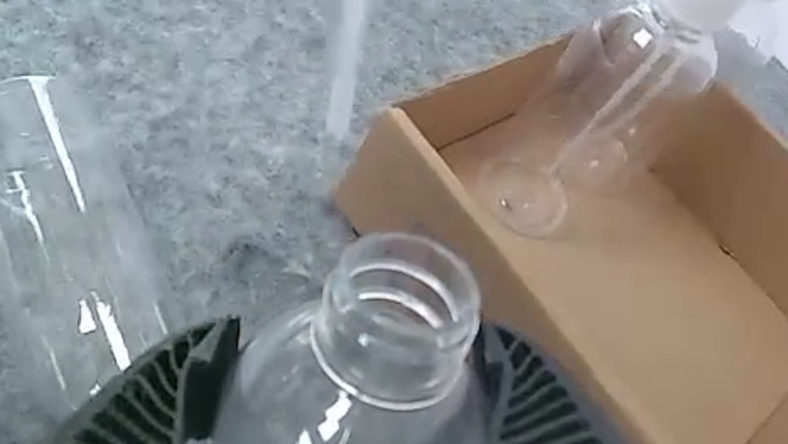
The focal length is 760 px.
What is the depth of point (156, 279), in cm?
23.4
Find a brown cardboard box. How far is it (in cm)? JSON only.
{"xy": [699, 296], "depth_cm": 30.5}
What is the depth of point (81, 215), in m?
0.238
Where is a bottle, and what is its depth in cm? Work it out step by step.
Location: (631, 71)
Edge pixels: (599, 15), (698, 94)
Size in the image = sqrt((698 - 599)^2 + (94 - 15)^2) = 127 px
Real size: about 3.9 cm
Distance from the camera = focal length * real size / size in the image = 760 * 3.9 / 127 = 23.3 cm
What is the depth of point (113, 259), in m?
0.233
